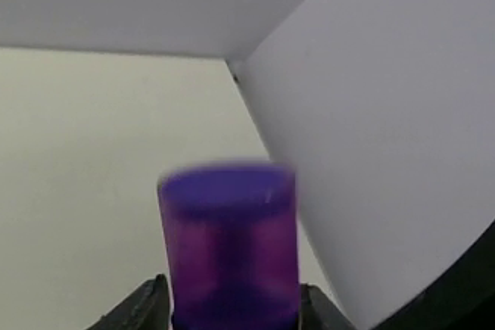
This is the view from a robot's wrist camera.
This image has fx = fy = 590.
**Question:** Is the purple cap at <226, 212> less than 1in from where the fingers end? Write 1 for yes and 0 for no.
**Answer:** 0

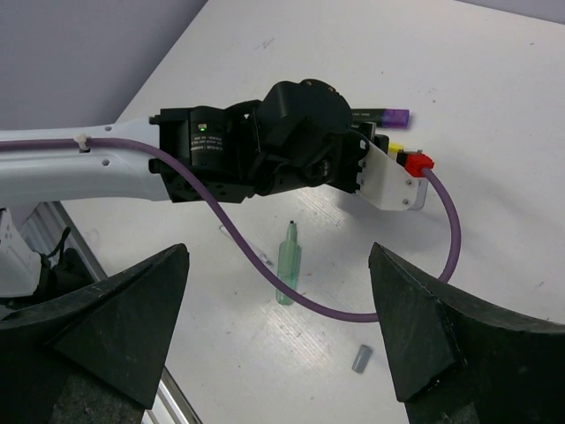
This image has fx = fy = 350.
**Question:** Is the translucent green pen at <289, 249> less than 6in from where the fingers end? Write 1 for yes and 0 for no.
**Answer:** 0

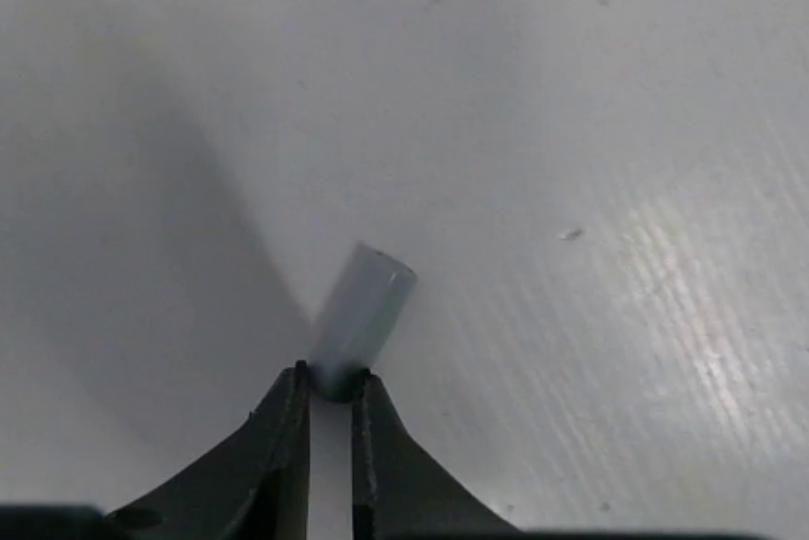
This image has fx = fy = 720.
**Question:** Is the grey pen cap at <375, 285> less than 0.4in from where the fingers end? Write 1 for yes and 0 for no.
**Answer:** 0

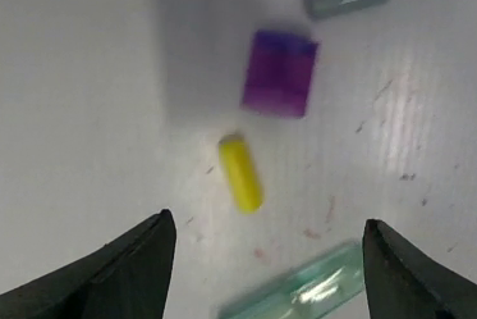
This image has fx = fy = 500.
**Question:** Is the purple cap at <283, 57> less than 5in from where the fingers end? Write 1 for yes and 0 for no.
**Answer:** 1

